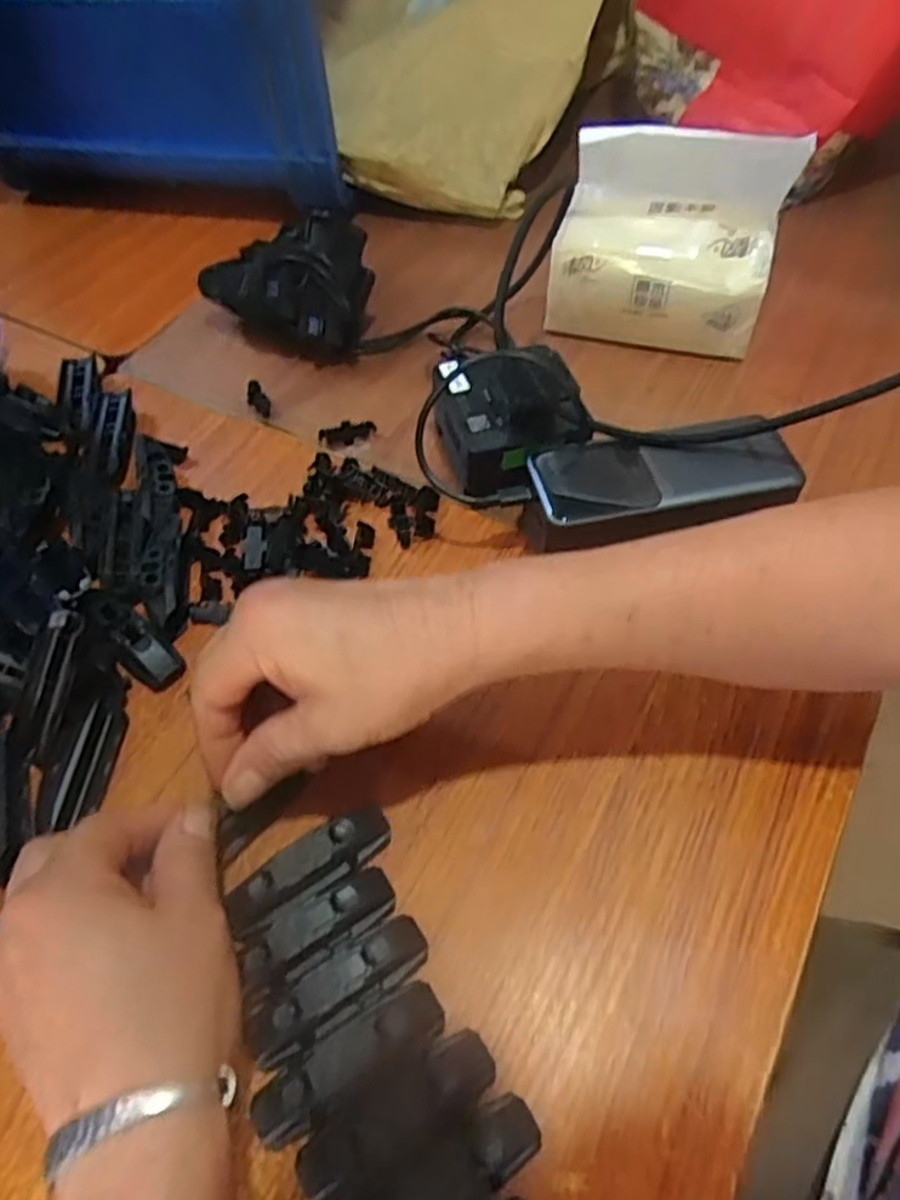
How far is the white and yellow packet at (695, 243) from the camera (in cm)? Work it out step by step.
Edge pixels: (546, 331), (814, 136)
Physical size ≈ 20.4 cm
Size in the image = sqrt((814 - 546)^2 + (331 - 136)^2) = 331 px
Focal length ≈ 760 px
Distance = focal length * physical size / size in the image = 760 * 20.4 / 331 = 46.8 cm
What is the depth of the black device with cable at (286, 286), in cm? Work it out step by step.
Edge pixels: (197, 283), (374, 283)
Physical size ≈ 11.8 cm
Size in the image = 374 - 197 = 177 px
Distance = focal length * physical size / size in the image = 760 * 11.8 / 177 = 50.7 cm
